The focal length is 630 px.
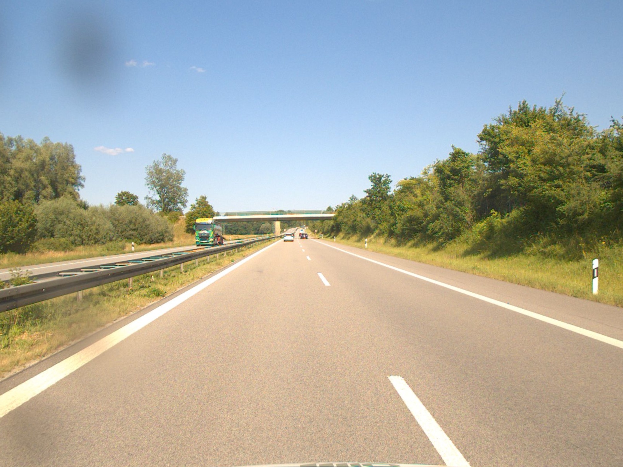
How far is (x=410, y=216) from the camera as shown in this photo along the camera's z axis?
207ft

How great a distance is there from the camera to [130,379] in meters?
6.54

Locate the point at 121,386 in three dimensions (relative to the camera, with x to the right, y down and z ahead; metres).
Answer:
(-1.87, 1.44, 6.22)

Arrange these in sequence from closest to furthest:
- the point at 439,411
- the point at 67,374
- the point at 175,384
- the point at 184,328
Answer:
the point at 439,411 → the point at 175,384 → the point at 67,374 → the point at 184,328

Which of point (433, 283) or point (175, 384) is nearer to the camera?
point (175, 384)

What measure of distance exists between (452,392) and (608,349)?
358 centimetres

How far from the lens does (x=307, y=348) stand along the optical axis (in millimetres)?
8377

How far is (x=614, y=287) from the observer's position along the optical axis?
659 inches

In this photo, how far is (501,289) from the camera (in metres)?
17.5

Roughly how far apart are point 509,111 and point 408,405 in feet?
132

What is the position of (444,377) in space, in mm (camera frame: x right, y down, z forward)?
(1406, 1456, 6647)

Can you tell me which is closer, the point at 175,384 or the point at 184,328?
the point at 175,384

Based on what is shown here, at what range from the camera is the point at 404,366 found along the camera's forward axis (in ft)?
23.8

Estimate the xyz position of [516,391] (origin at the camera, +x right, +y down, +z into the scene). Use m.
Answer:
(2.02, 1.48, 6.19)

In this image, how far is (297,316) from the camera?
1152 centimetres

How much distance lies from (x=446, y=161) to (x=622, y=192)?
2647 centimetres

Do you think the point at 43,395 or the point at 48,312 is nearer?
the point at 43,395

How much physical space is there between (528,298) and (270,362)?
31.7ft

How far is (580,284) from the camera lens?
18113 mm

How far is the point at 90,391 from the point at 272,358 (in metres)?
2.36

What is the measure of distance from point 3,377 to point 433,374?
4566 mm

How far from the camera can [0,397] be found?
575 cm

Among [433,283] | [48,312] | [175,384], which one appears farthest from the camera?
[433,283]
